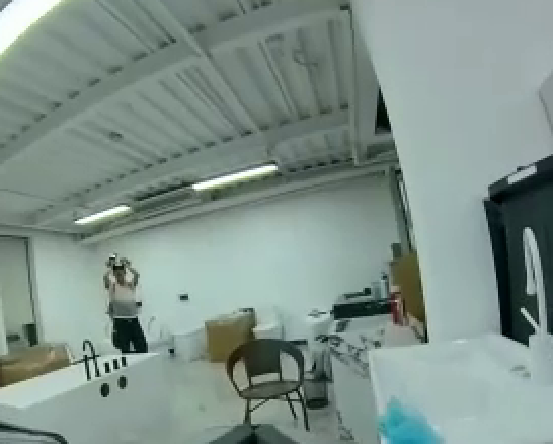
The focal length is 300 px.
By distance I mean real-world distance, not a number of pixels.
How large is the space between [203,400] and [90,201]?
3374mm

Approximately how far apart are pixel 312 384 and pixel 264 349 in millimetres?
998

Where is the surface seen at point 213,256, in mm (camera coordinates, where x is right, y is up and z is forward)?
(-1050, -561, 5038)

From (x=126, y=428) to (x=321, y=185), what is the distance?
13.661 feet

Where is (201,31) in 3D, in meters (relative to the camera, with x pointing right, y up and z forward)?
(-0.510, 1.380, 2.063)

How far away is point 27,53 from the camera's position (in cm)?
173.5

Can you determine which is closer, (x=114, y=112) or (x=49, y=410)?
(x=49, y=410)

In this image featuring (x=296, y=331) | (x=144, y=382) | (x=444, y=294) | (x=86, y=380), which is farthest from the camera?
(x=296, y=331)

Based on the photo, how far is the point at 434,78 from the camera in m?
1.278

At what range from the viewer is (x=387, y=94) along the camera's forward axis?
4.537ft

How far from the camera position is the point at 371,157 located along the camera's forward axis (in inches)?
175.53

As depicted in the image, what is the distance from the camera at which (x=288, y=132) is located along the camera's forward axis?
3665 mm

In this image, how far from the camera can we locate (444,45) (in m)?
1.324

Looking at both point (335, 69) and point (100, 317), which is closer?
point (335, 69)

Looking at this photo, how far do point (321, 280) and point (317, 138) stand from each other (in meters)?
2.106

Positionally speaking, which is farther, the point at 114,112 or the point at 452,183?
the point at 114,112

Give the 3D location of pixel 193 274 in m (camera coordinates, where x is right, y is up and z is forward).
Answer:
(-1.417, -0.875, 5.047)

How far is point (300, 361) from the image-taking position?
6.463ft

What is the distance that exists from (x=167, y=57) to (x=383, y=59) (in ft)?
5.209

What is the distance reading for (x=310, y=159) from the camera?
4.628 m

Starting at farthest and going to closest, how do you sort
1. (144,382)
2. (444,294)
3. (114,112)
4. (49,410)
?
1. (114,112)
2. (144,382)
3. (49,410)
4. (444,294)

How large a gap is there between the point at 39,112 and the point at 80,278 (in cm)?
380.3

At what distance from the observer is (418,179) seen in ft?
3.933
